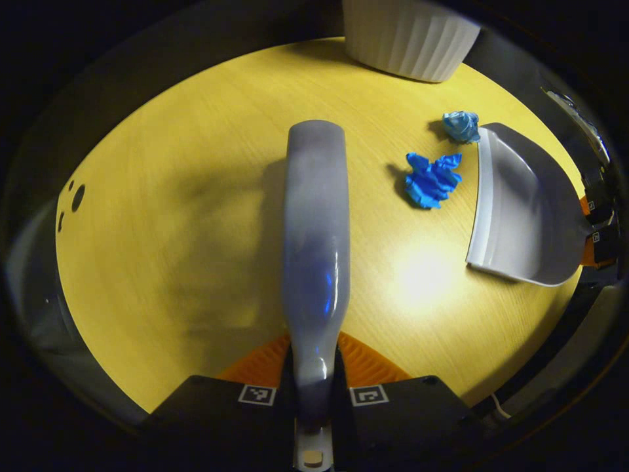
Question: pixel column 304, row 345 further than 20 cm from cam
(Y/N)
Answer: N

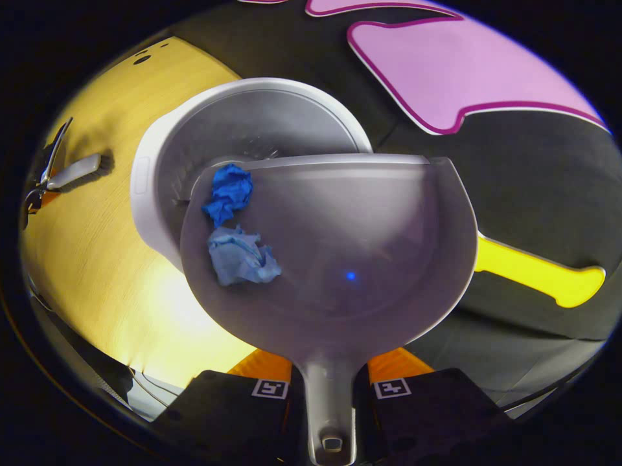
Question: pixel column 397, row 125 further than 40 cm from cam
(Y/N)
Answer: N

